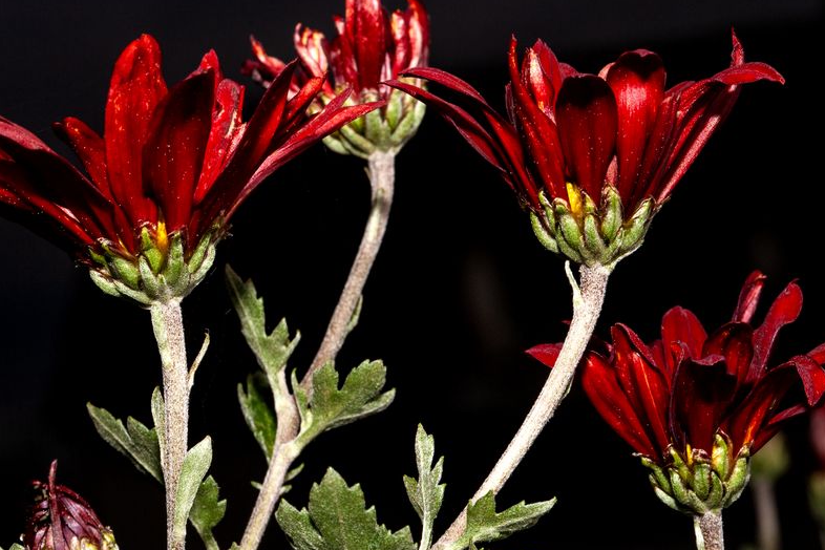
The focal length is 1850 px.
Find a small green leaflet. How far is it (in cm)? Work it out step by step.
Pixel: (425, 486)
Endpoints: (423, 426), (426, 549)
Apparent size = sqrt((426 - 423)^2 + (549 - 426)^2) = 123 px
True size: about 1.2 cm
Depth = focal length * true size / apparent size = 1850 * 1.2 / 123 = 18.0 cm
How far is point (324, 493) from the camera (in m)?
0.173
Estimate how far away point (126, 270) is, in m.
0.181
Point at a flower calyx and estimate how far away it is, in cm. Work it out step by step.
Pixel: (152, 266)
Endpoints: (89, 275), (215, 255)
Apparent size = sqrt((215 - 89)^2 + (275 - 255)^2) = 128 px
True size: about 1.3 cm
Depth = focal length * true size / apparent size = 1850 * 1.3 / 128 = 18.8 cm
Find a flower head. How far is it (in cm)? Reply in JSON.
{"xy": [127, 169], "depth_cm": 17.5}
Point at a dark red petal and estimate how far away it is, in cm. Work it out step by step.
Pixel: (133, 123)
Endpoints: (129, 215), (142, 35)
Apparent size = sqrt((142 - 129)^2 + (215 - 35)^2) = 180 px
True size: about 1.7 cm
Depth = focal length * true size / apparent size = 1850 * 1.7 / 180 = 17.5 cm
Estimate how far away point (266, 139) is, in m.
0.176
